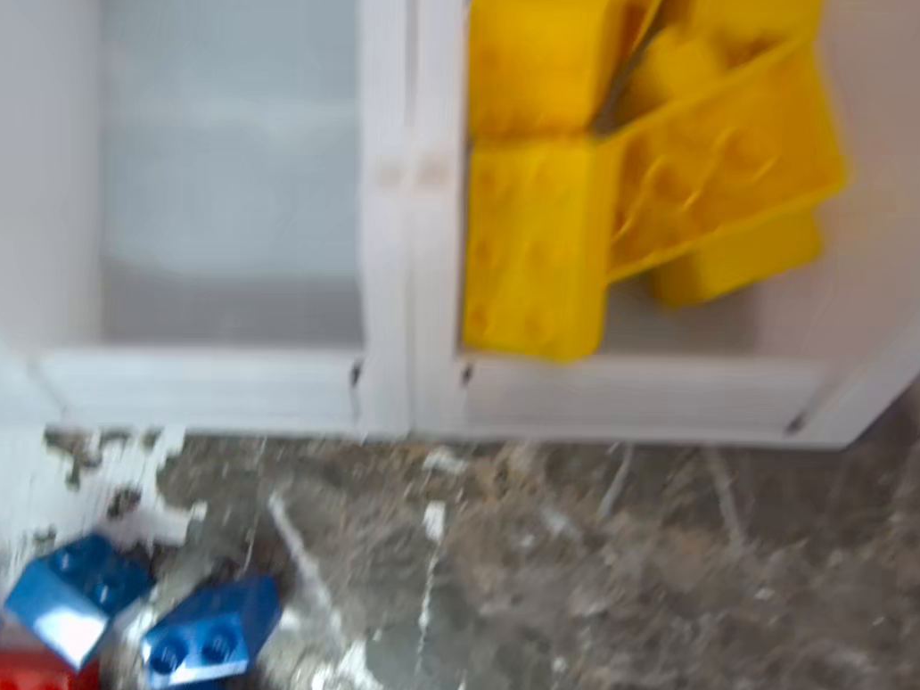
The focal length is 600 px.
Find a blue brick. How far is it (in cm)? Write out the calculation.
Location: (76, 588)
Opposite edges: (39, 558), (114, 621)
Span in the image = √((114 - 39)² + (621 - 558)²) = 98 px
Physical span ≈ 3.0 cm
Distance from the camera = focal length × physical span / span in the image = 600 × 3.0 / 98 = 18.4 cm
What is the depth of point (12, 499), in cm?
22.2
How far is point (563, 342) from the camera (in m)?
0.149
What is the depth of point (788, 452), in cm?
19.7
